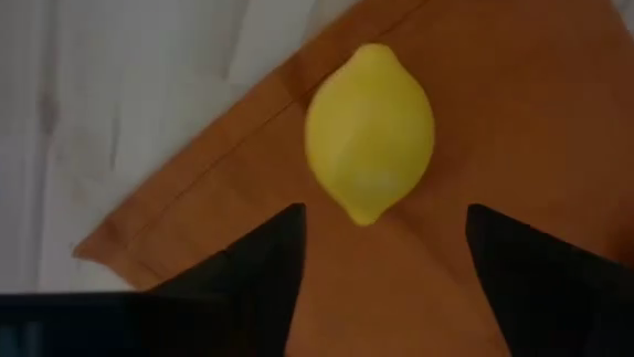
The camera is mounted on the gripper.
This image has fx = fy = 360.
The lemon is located 0.028 meters from the end effector's fingertips.
